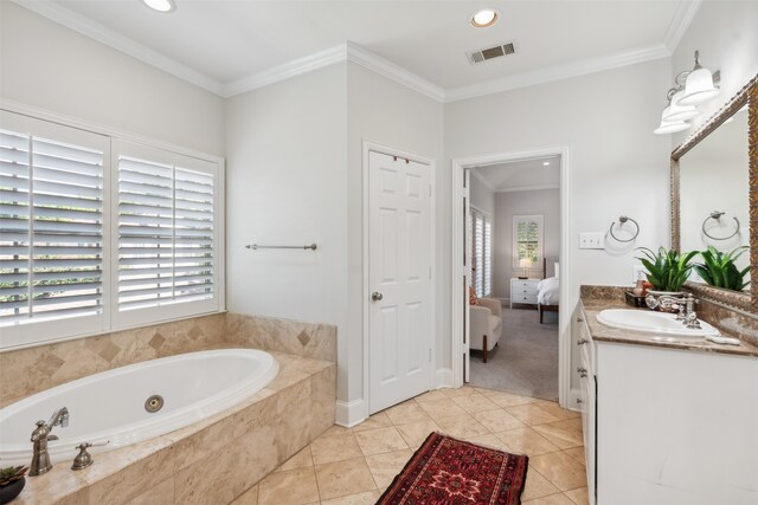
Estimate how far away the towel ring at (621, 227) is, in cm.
249.8
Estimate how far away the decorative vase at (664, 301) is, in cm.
198.6
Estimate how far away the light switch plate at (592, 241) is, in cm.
260.4
